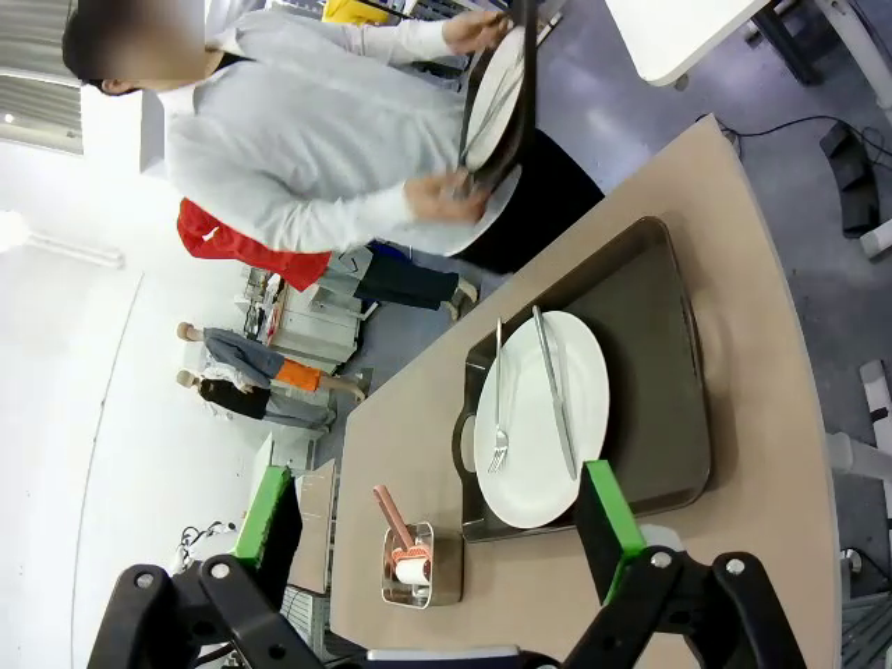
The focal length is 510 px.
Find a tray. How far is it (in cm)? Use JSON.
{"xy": [627, 293], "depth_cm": 52.1}
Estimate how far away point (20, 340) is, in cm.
385.9
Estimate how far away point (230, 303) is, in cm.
553.5
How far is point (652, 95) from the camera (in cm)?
171.8
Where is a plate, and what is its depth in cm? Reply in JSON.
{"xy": [531, 491], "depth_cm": 56.2}
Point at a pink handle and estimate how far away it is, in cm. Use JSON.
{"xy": [388, 512], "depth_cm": 74.3}
